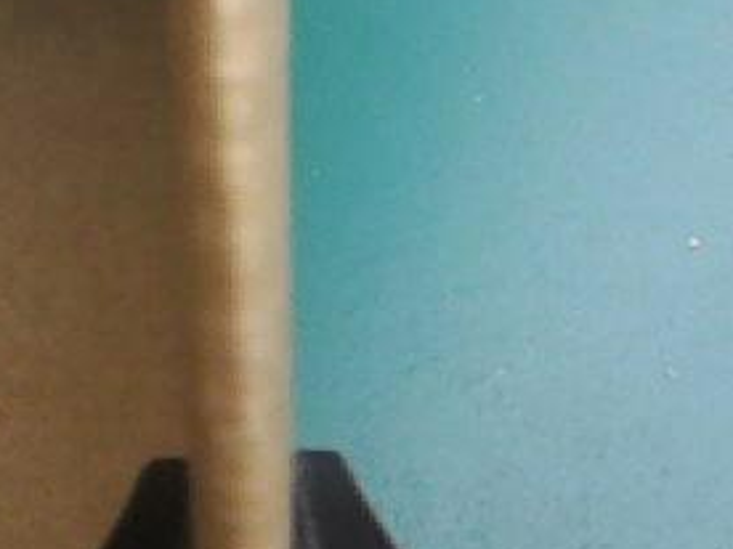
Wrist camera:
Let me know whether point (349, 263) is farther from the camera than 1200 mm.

no

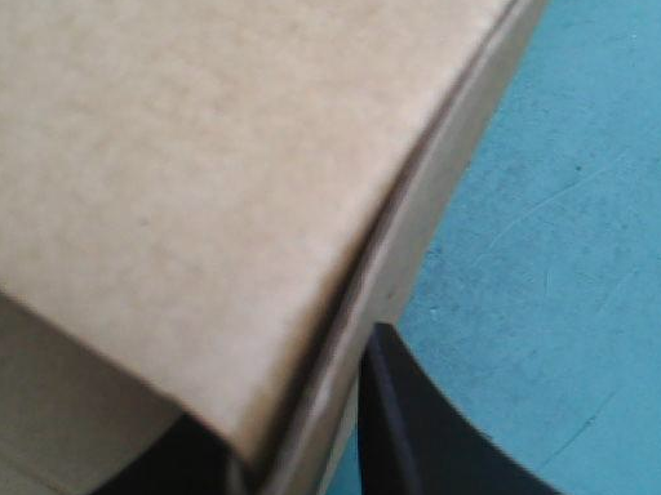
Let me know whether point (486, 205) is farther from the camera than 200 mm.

yes

